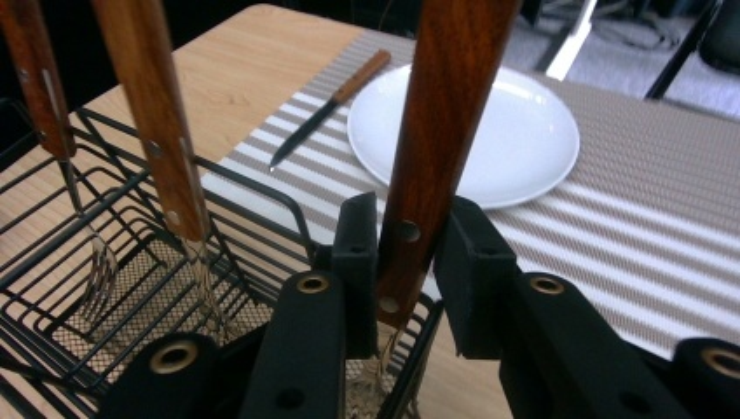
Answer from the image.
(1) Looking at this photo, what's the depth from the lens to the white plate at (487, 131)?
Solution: Approx. 0.352 meters.
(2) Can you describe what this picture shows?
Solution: A black gripper holds a wooden-handled utensil above a table with a black wire basket of forks, a knife and a white plate on a striped placemat.
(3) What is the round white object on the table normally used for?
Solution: Serving or holding food
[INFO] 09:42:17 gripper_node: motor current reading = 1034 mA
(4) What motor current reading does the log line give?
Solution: 1034 mA
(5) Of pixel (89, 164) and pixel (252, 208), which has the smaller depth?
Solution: Pixel (252, 208).
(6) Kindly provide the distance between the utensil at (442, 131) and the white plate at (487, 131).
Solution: Approx. 0.302 meters.
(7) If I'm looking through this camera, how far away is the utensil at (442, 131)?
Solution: Approx. 0.072 meters.
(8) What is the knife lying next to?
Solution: The knife is lying next to the white plate.
